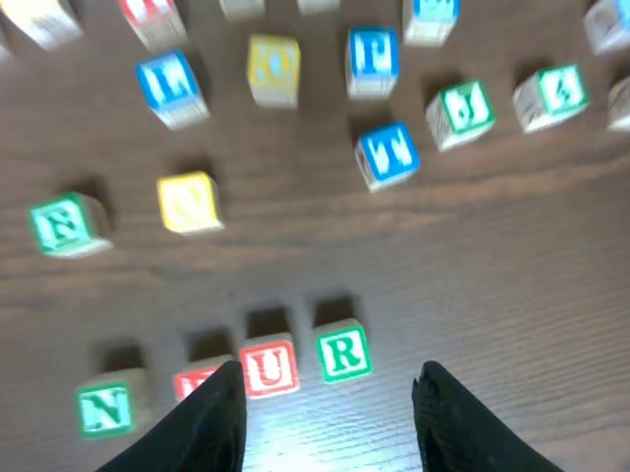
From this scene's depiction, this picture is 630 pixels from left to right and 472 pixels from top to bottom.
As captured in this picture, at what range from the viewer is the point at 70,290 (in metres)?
0.28

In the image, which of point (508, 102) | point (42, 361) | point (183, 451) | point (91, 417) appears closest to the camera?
point (183, 451)

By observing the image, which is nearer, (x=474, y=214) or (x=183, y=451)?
(x=183, y=451)

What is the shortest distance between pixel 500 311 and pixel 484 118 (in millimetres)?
130

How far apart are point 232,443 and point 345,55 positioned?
25.5cm

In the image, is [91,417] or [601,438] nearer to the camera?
[91,417]

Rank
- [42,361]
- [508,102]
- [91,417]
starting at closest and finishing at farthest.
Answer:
[91,417]
[42,361]
[508,102]

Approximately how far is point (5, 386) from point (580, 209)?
404 millimetres

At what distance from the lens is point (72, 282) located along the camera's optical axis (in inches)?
11.03

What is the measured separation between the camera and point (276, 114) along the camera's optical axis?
0.962 feet

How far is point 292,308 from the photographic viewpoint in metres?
0.28

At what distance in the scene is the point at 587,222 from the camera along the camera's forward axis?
0.30m

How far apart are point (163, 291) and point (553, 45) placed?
0.33 meters

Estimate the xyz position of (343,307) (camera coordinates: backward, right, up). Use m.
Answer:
(-0.286, 0.019, -0.048)

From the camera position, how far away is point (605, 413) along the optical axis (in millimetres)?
288

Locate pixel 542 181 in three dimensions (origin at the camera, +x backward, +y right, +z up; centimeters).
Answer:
(-29.7, 16.2, 3.9)

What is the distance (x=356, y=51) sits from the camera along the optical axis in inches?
10.52

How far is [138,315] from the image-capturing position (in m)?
0.28

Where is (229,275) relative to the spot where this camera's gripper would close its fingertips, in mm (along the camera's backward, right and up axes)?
(-189, -59, 7)

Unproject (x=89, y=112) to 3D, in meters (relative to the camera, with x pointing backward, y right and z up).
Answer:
(-0.288, -0.151, 0.083)

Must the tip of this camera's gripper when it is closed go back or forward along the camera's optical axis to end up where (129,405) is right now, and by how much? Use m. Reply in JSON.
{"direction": "forward", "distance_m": 0.152}

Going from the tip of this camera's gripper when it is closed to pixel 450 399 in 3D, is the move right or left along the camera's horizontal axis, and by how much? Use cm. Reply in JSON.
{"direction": "right", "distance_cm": 2.2}

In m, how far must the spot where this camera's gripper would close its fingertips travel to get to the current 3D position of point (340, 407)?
0.20

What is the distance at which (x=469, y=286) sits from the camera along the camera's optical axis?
0.952 feet

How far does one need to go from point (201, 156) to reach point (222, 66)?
0.212 feet

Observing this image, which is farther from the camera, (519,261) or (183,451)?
(519,261)

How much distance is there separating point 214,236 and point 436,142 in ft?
0.54
